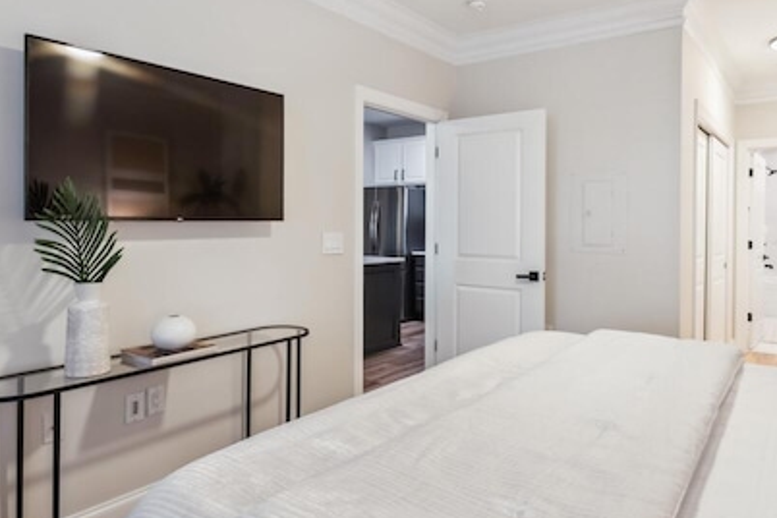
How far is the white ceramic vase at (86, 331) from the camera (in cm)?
183.7
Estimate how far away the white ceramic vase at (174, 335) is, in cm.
211.1
